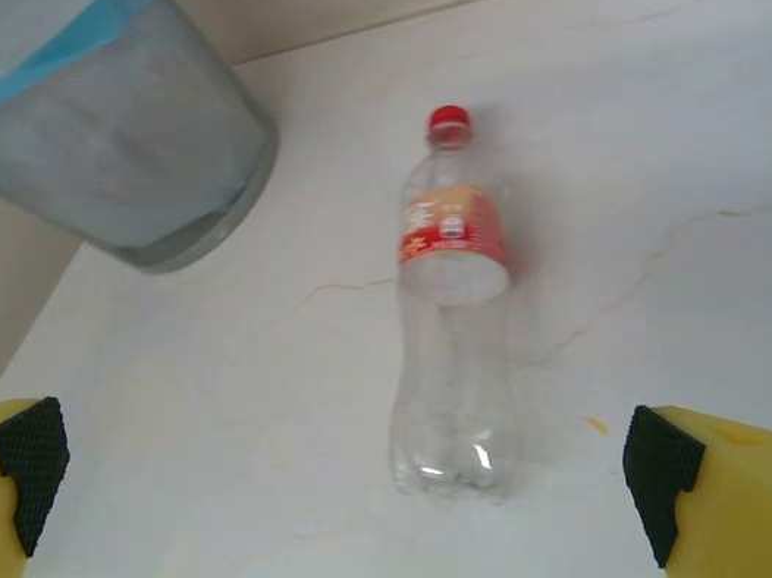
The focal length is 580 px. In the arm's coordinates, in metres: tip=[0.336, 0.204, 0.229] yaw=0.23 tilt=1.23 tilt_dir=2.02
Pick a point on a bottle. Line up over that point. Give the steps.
Bottle: pixel (454, 314)
Where the gripper would land: below the image
Error right in the image ≈ -0.051 m
Error up in the image ≈ 0.142 m
Image right, in the arm's axes = (cos(yaw), sin(yaw)) = (cos(0.23), sin(0.23)) = (0.974, 0.228)
Image up, in the arm's axes = (-sin(yaw), cos(yaw)) = (-0.228, 0.974)
Move = error right · image right + error up · image up = -0.051 · (0.974, 0.228) + 0.142 · (-0.228, 0.974) = (-0.082, 0.127) m
New position = tip + move = (0.336, 0.204) + (-0.082, 0.127) = (0.254, 0.331) m
Distance to move = √((-0.082)² + 0.127²) = 0.151 m
Already lined up (within 0.02 m)? 0.151 ≥ 0.02, so no
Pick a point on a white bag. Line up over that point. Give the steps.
White bag: pixel (18, 6)
Where the gripper would land: below the image
Error right in the image ≈ -0.218 m
Error up in the image ≈ 0.296 m
Image right, in the arm's axes = (cos(yaw), sin(yaw)) = (cos(0.23), sin(0.23)) = (0.974, 0.228)
Image up, in the arm's axes = (-sin(yaw), cos(yaw)) = (-0.228, 0.974)
Move = error right · image right + error up · image up = -0.218 · (0.974, 0.228) + 0.296 · (-0.228, 0.974) = (-0.280, 0.239) m
New position = tip + move = (0.336, 0.204) + (-0.280, 0.239) = (0.056, 0.443) m
Distance to move = √((-0.280)² + 0.239²) = 0.368 m
Already lined up (within 0.02 m)? 0.368 ≥ 0.02, so no
